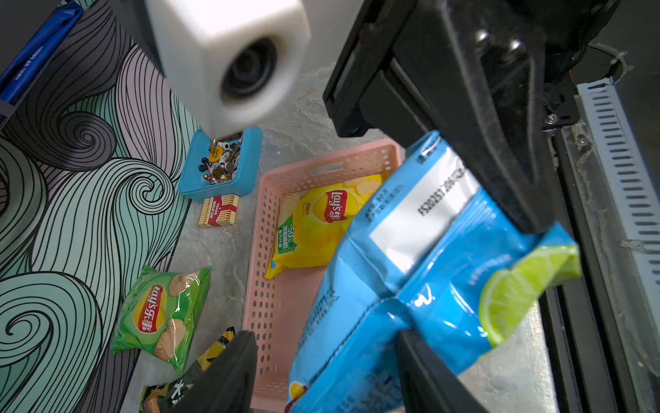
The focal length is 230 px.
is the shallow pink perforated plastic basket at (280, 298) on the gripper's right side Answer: No
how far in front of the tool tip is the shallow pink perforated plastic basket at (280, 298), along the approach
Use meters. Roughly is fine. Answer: About 0.24 m
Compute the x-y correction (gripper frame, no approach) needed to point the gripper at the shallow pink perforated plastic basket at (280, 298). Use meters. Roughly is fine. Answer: Left by 0.08 m, down by 0.23 m
